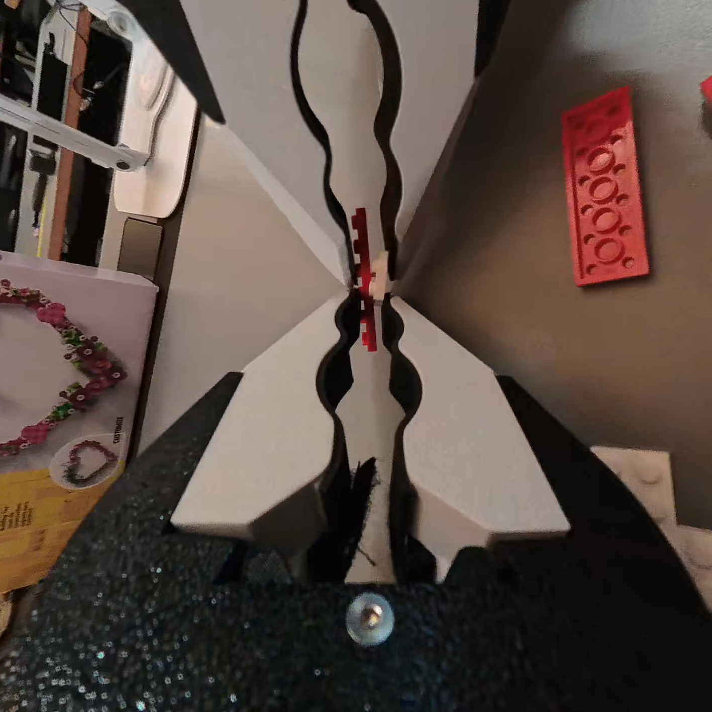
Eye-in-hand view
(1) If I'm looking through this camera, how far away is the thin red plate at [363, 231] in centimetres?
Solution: About 13.4 centimetres
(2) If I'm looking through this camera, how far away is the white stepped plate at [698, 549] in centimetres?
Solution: About 8.8 centimetres
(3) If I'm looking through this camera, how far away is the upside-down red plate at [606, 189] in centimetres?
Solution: About 10.1 centimetres
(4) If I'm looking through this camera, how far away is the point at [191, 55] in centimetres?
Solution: About 8.5 centimetres
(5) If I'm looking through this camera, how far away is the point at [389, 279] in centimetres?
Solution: About 15.4 centimetres
